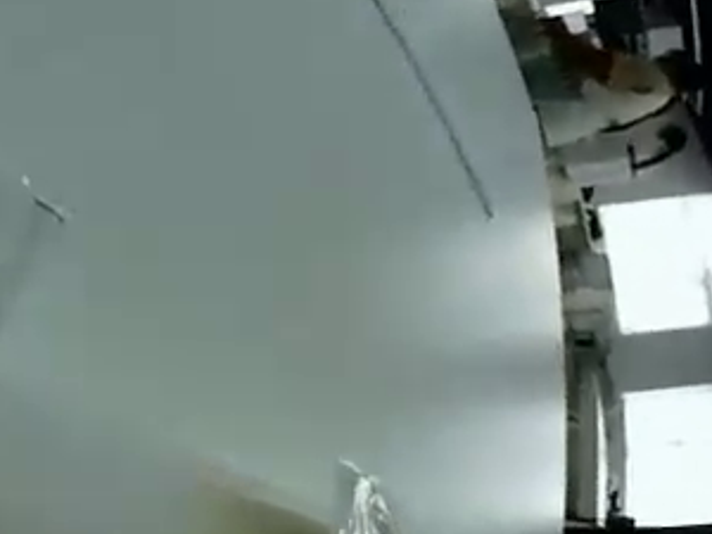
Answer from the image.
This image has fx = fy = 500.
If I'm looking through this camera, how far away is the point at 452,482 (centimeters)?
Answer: 22.3 centimeters
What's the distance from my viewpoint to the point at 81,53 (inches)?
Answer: 3.4 inches
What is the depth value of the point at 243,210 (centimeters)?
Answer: 12.4 centimeters
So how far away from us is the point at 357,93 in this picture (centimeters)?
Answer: 20.0 centimeters
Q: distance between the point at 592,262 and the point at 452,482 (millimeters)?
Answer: 4710 millimeters
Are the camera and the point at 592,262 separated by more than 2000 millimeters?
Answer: yes
